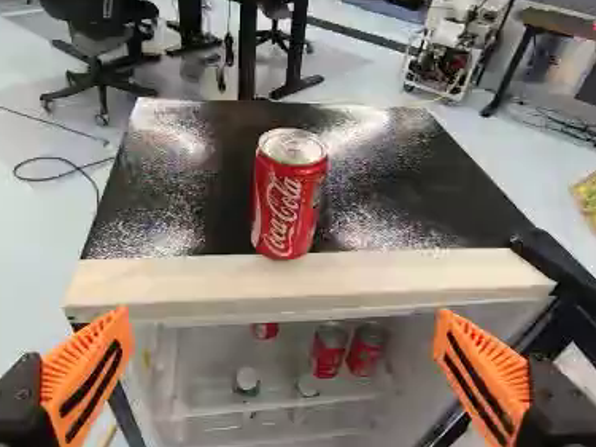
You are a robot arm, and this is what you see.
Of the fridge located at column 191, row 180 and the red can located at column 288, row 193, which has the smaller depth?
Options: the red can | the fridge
the red can
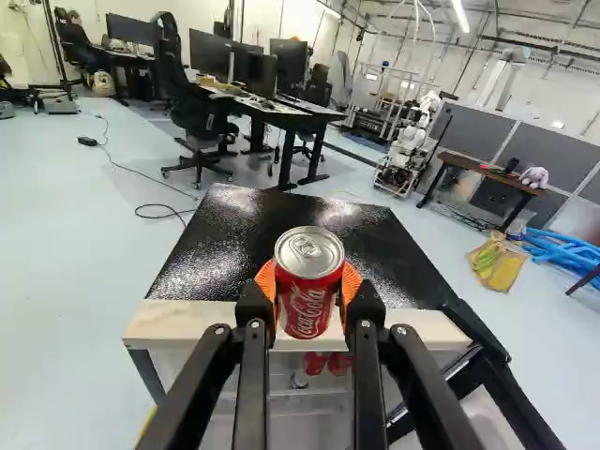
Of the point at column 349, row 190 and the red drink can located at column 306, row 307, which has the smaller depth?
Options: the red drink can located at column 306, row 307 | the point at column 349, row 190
the red drink can located at column 306, row 307
